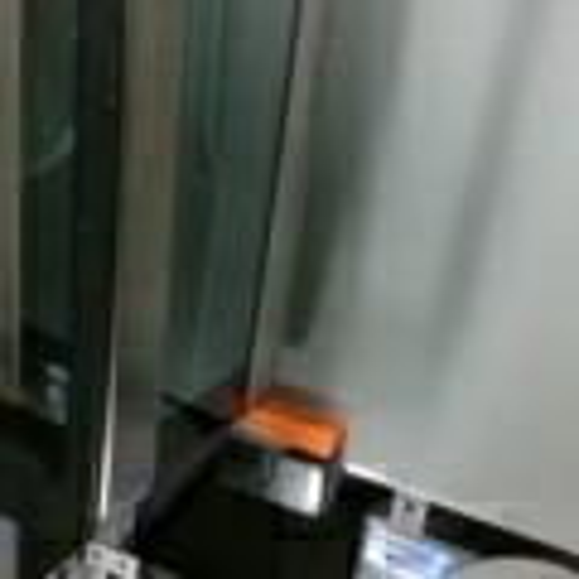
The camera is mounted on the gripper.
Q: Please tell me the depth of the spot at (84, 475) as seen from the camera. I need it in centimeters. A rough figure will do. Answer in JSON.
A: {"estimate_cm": 15}
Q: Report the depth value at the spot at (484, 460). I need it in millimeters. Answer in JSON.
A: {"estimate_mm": 353}
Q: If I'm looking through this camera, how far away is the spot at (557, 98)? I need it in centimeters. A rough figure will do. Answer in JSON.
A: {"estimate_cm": 30}
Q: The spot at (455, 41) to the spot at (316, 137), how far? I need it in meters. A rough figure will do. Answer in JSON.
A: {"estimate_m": 0.07}
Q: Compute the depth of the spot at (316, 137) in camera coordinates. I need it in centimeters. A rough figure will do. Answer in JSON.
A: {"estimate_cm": 33}
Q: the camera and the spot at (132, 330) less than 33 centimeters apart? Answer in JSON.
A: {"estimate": true}
